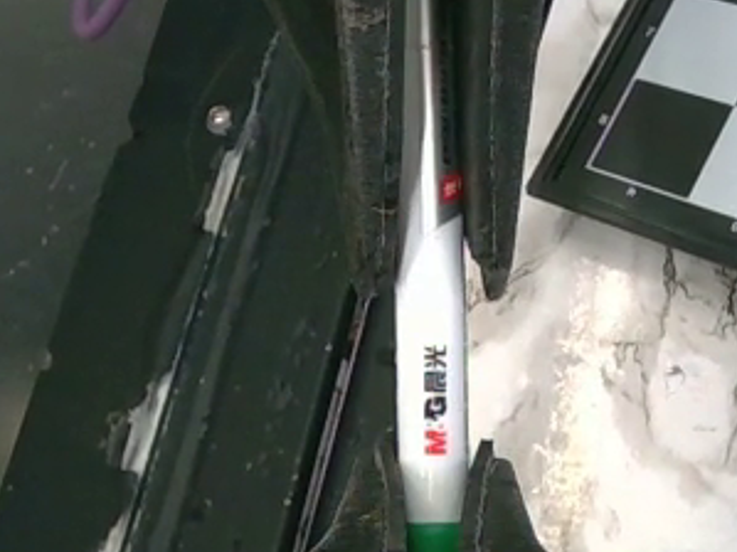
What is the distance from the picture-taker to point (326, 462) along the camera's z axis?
0.34m

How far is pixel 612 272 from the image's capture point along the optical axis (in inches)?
12.54

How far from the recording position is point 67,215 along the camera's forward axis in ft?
1.40

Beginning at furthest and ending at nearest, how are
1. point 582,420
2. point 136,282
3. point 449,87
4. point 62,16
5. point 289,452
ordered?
1. point 62,16
2. point 136,282
3. point 289,452
4. point 582,420
5. point 449,87

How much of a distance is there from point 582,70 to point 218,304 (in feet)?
0.53

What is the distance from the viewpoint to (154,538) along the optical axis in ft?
1.14

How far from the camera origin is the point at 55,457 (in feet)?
1.24

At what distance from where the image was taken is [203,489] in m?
0.35

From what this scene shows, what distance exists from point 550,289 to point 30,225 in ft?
0.76

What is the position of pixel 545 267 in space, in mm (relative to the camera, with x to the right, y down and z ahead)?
(61, -3, 329)

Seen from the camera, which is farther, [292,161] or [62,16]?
[62,16]

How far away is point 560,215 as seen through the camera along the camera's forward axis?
0.34 metres

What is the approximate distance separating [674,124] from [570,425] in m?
0.10

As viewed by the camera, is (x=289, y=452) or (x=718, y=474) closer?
(x=718, y=474)

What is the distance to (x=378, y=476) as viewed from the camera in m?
0.13

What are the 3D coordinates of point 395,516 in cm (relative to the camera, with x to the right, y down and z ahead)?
(0.3, 2.9, 11.4)

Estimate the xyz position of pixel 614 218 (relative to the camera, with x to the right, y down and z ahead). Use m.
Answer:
(0.079, -0.018, 0.304)

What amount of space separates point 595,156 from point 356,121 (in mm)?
203

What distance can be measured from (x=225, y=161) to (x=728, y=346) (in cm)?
21.3

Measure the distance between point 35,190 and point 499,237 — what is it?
1.143 feet

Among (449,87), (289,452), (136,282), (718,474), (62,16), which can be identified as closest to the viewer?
(449,87)

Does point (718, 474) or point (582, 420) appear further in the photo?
point (582, 420)

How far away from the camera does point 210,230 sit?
1.286ft
